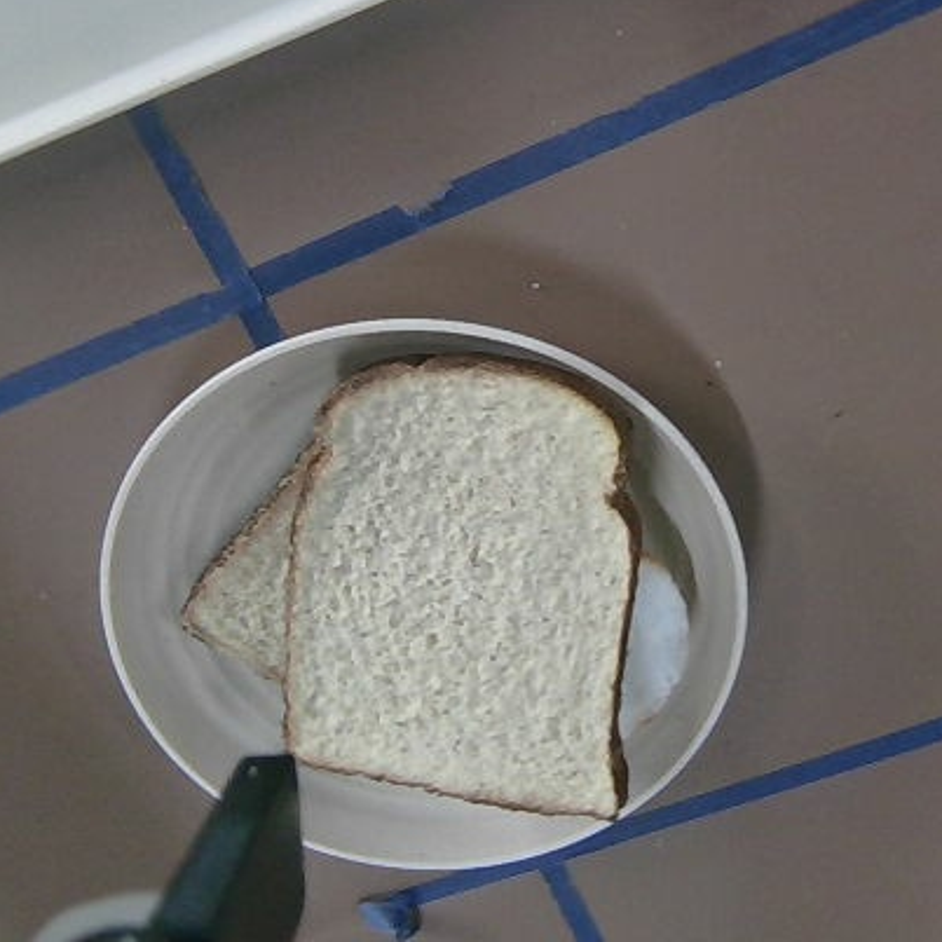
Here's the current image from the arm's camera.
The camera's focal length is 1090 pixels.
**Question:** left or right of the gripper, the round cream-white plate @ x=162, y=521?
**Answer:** Left.

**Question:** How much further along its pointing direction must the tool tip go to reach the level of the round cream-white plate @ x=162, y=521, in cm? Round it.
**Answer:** 18 centimetres.

